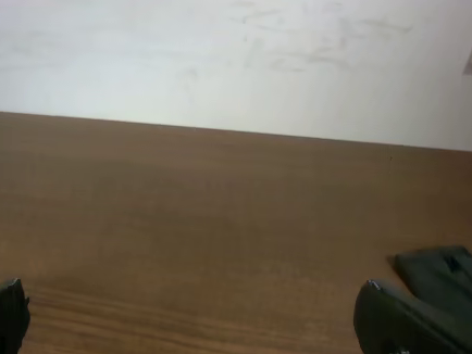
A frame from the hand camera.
Lateral shift needed to align the end effector with the dark fabric at (451, 281), in cm? Answer in a sentence.
Answer:
The TCP must translate sideways to align with the dark fabric at (451, 281), by 22.9 cm right.
What's the approach-axis offset to the dark fabric at (451, 281) from the fingertips, in cm? Answer in a sentence.
Answer:
In the gripper's forward direction, the gap from the tips to the dark fabric at (451, 281) measures 16.8 cm.
